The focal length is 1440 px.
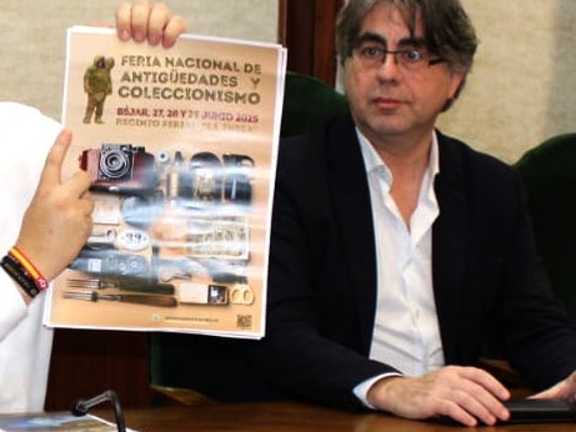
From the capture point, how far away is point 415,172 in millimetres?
2883

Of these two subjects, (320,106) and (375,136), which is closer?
(375,136)

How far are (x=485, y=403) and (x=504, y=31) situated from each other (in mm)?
2367

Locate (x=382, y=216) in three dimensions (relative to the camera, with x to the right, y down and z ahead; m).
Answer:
(0.18, 0.00, 2.82)

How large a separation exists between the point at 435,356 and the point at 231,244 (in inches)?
26.5

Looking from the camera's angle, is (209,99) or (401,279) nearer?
(209,99)

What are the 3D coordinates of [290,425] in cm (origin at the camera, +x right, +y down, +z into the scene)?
(0, 32, 219)

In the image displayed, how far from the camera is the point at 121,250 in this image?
2.25m

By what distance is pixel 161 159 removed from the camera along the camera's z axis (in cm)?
227

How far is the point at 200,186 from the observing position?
2.29 meters

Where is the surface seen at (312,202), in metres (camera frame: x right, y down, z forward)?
(0.05, -0.02, 2.73)

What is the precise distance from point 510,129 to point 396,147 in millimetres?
1697

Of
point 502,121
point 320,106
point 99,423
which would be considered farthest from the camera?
point 502,121

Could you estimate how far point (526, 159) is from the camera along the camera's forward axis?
372cm

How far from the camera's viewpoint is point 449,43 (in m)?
2.76

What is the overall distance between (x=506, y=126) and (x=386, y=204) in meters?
1.74

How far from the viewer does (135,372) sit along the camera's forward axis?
380cm

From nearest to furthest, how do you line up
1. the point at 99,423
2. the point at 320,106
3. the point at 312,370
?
the point at 99,423 → the point at 312,370 → the point at 320,106

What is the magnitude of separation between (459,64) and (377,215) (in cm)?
32

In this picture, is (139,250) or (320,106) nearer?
(139,250)

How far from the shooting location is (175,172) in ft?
7.46

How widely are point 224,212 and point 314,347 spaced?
0.33 meters

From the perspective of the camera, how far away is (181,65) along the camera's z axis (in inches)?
90.5
